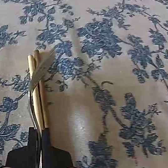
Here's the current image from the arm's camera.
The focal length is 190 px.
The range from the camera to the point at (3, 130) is 139 millimeters.
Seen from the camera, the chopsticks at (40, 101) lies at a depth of 156 millimeters.
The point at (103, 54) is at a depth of 200 millimeters.
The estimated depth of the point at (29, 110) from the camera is 152 millimeters.
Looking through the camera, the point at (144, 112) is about 164 millimeters away.
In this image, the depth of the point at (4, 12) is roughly 235 millimeters.
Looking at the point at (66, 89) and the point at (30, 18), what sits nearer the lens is the point at (66, 89).
